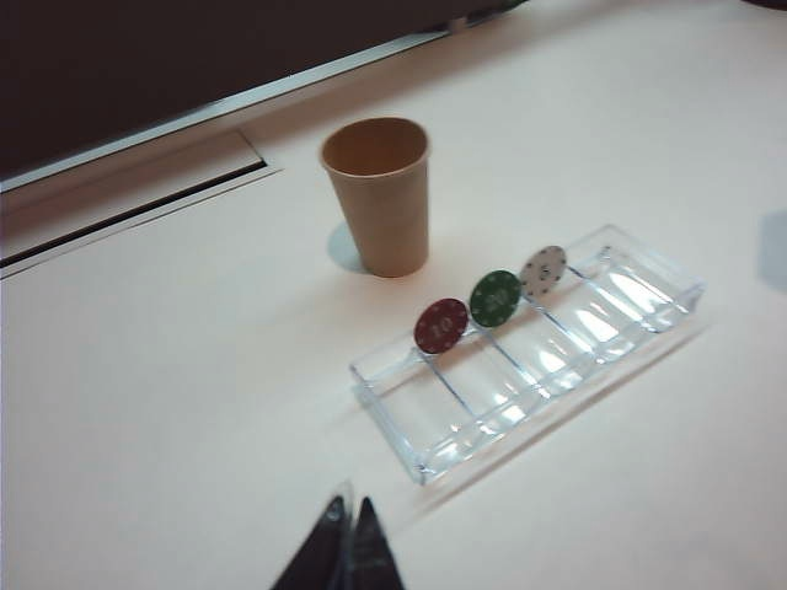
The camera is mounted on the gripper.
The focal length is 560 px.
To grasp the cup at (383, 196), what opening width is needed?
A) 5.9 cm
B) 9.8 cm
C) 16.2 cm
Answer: A)
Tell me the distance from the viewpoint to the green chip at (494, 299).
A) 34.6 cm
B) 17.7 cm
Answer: A)
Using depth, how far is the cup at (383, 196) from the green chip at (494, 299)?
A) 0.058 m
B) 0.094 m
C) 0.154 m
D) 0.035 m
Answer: B)
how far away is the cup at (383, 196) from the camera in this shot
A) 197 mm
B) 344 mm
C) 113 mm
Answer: B)
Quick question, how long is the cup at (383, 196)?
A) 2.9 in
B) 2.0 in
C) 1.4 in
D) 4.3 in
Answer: D)
